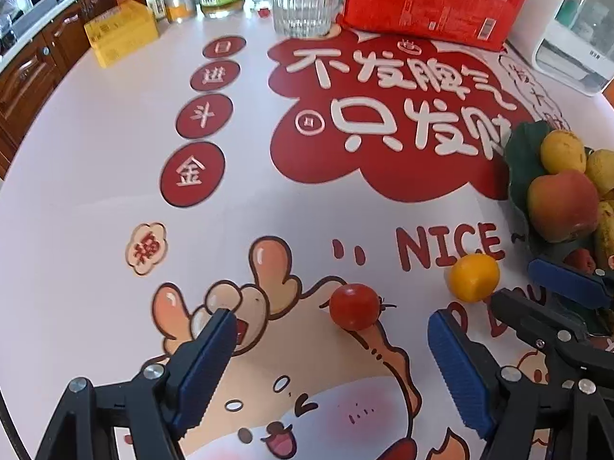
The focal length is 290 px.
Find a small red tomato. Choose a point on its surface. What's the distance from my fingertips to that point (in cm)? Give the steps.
Where the fingertips would meet: at (328, 313), depth: about 13.1 cm
Small red tomato: at (355, 307), depth: about 15.4 cm
Forward = object depth - fingertip depth = 15.4 - 13.1 = 2.3 cm
Right of the fingertips: about 1.4 cm
Down from the fingertips: about 0.3 cm
Straight-line distance = sqrt(forward^2 + right^2 + down^2) = sqrt(2.3^2 + 1.4^2 + 0.3^2) = 2.7 cm
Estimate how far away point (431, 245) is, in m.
0.20
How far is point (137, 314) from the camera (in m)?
0.16
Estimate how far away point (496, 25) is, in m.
0.30
